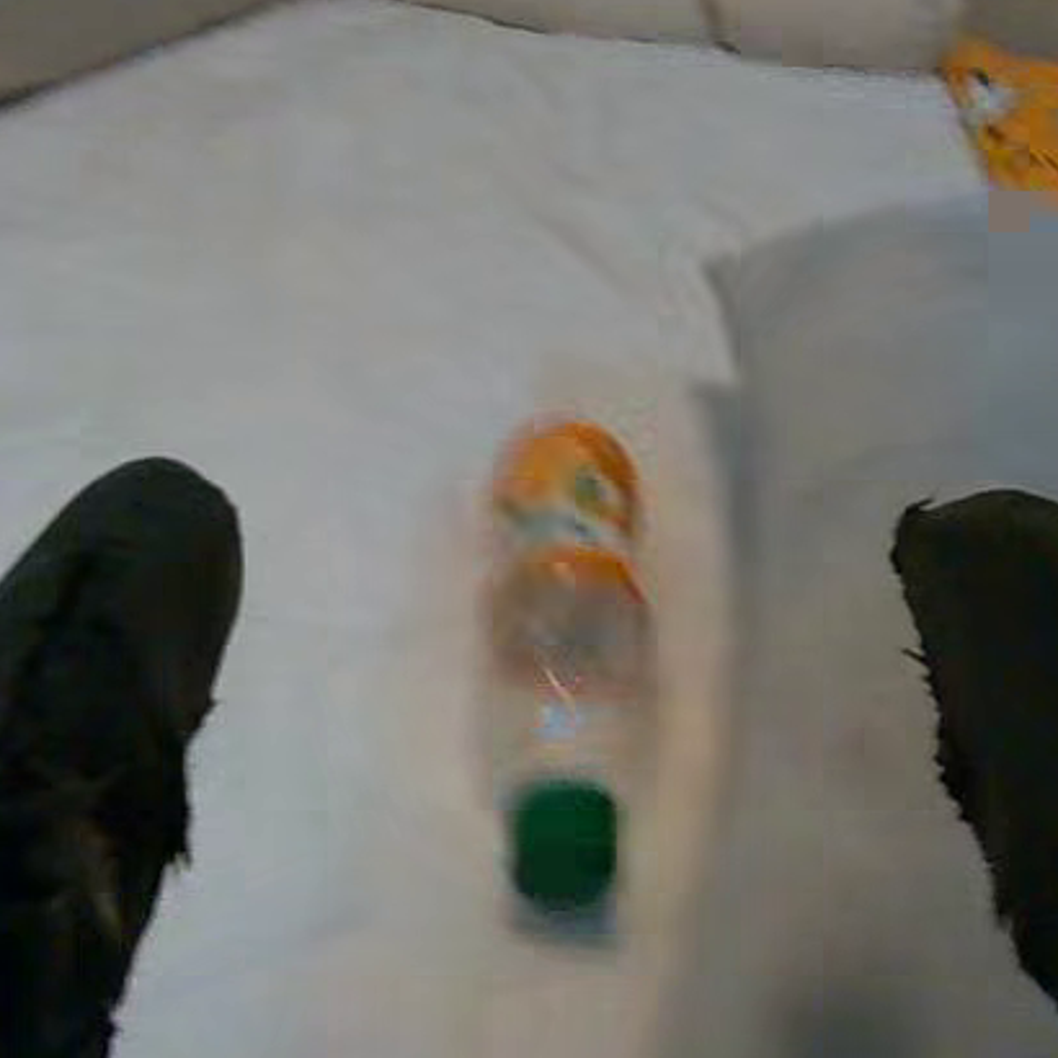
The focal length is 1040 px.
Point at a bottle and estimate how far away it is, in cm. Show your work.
Pixel: (571, 630)
Endpoints: (491, 667), (651, 667)
Size in the image = 651 - 491 = 160 px
True size ≈ 5.3 cm
Depth = focal length · true size / size in the image = 1040 · 5.3 / 160 = 34.5 cm
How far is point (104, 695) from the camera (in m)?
0.068
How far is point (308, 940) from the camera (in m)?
0.270
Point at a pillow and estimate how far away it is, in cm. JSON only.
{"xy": [948, 349], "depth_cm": 27.7}
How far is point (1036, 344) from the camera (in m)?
0.267
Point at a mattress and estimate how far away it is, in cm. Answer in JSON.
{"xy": [305, 246], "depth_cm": 59.7}
